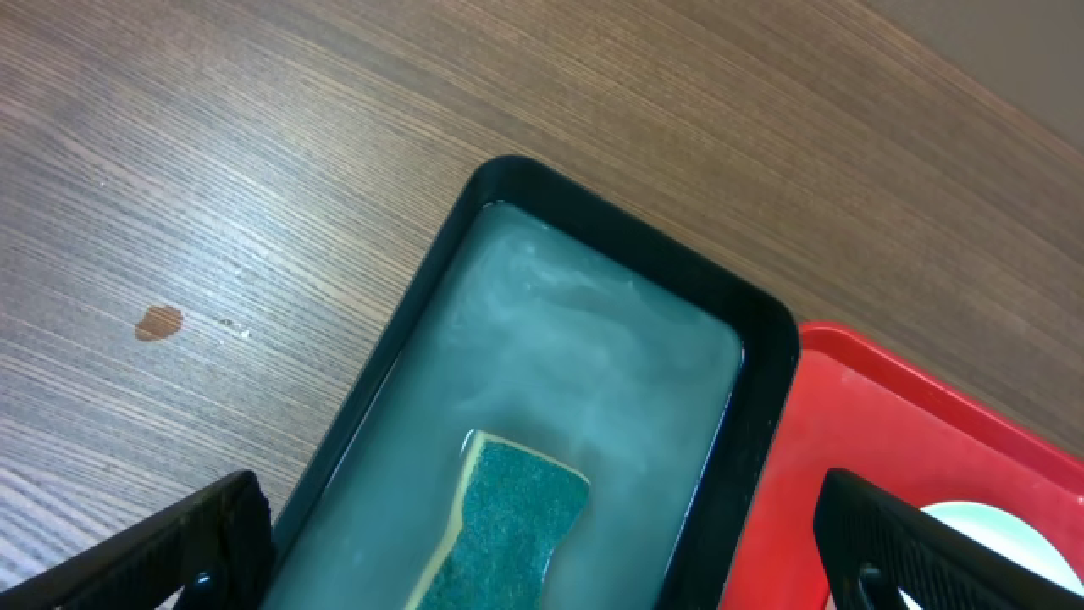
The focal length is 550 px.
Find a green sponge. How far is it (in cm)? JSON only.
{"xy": [520, 492], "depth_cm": 24.3}
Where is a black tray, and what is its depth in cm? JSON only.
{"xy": [514, 180], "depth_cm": 27.5}
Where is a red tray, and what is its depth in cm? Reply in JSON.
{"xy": [878, 421], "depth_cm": 32.6}
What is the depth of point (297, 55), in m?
0.293
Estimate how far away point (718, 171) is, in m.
0.341
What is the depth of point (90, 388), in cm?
23.8
